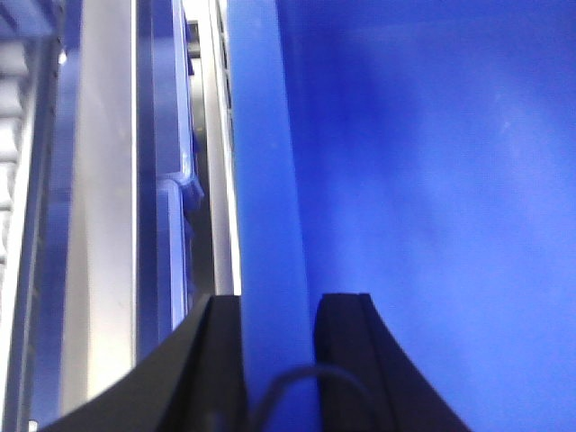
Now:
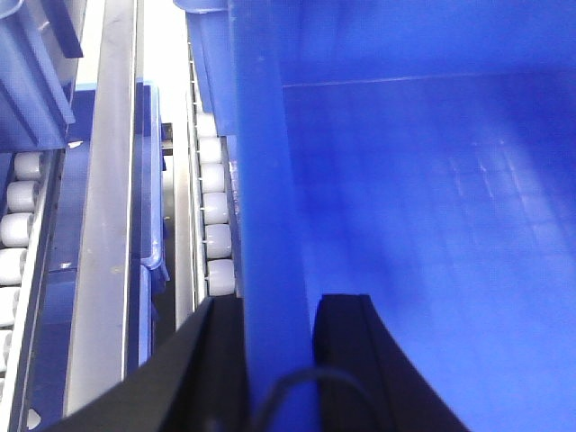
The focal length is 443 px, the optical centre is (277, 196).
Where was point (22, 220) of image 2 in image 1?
[6, 127]
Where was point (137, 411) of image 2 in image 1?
on the gripper
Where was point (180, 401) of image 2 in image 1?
on the gripper
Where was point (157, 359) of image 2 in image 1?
on the gripper
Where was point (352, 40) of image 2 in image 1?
out of view
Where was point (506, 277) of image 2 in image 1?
out of view
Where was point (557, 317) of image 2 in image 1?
out of view
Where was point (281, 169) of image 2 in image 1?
moved
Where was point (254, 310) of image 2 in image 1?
on the gripper
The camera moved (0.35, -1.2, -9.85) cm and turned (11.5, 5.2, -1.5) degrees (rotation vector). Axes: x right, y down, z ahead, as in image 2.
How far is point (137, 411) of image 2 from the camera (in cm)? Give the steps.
In image 1: it moves with the camera, so can't triangulate
Depth by eye ≈ 6.8 cm
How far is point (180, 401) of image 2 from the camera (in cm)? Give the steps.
In image 1: it moves with the camera, so can't triangulate
Depth by eye ≈ 7.4 cm
